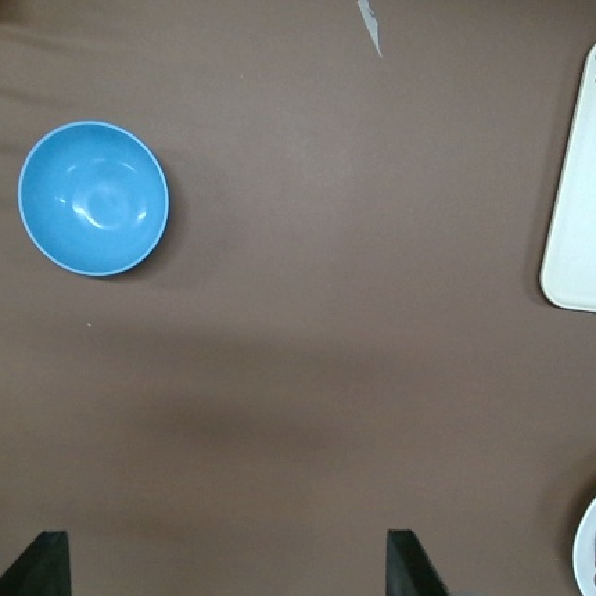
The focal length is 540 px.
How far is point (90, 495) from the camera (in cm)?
58.4
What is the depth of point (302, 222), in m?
0.532
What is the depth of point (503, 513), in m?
0.591
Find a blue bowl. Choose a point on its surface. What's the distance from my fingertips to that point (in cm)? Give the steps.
Where the fingertips would meet: pixel (230, 542), depth ≈ 16.4 cm
Blue bowl: pixel (94, 194), depth ≈ 51.3 cm
Ahead = object depth - fingertip depth = 51.3 - 16.4 = 34.9 cm
Right of the fingertips ≈ -15.1 cm
Down from the fingertips ≈ -20.0 cm
Total distance = √(ahead² + right² + down²) = √(34.9² + (-15.1)² + (-20.0)²) = 43.0 cm
